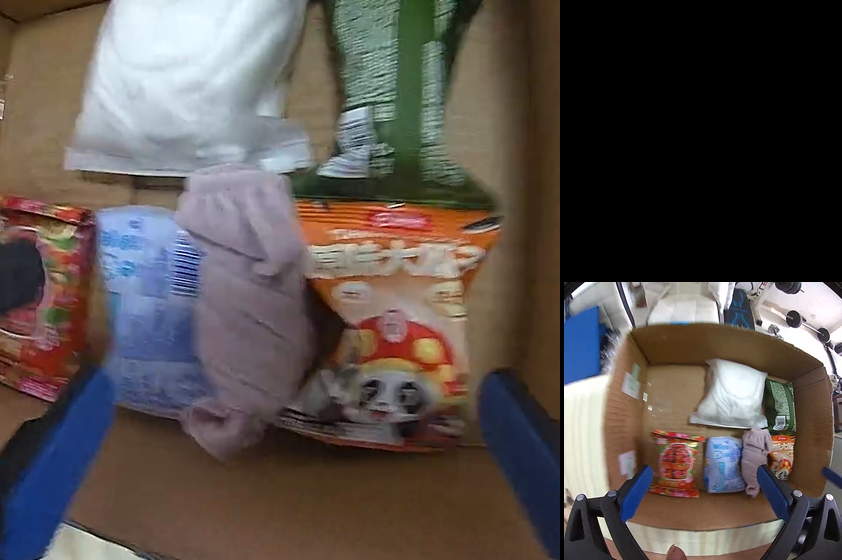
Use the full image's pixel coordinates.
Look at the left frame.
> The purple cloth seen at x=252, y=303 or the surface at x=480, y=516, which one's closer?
surface at x=480, y=516
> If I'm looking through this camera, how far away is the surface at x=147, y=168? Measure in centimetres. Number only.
21.0
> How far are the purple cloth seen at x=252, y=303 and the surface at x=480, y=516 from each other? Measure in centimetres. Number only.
12.1
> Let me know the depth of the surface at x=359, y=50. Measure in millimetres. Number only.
172
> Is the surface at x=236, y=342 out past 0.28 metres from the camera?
no
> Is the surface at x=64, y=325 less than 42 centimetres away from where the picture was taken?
yes
